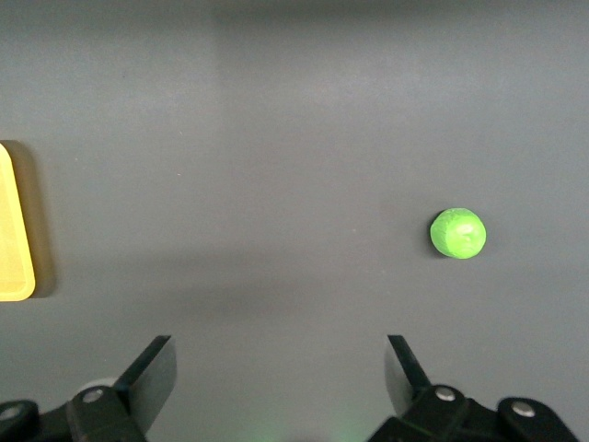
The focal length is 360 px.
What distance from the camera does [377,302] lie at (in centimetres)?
59.9

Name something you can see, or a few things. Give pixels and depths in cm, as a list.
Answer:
- apple (457,233): 50.4 cm

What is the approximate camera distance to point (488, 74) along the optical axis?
20.41 inches

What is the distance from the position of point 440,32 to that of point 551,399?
2.145ft

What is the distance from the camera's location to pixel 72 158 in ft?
1.817

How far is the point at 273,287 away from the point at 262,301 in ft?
0.103

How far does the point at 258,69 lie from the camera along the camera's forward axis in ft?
1.713

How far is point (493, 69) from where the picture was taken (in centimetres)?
51.7

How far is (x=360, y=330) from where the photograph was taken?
0.610m

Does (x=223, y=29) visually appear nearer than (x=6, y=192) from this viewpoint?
Yes

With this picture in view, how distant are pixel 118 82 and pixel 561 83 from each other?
25.89 inches

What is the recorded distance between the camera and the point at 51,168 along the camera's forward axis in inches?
21.96

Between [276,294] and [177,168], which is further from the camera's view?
[276,294]

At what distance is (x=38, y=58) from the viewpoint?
0.523m

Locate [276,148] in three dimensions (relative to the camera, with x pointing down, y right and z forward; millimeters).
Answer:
(-113, -31, 547)

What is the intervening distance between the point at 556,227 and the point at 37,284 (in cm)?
86.5

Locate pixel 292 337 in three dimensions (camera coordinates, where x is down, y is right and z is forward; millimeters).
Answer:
(199, -8, 615)

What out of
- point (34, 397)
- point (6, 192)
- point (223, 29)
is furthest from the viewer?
point (34, 397)
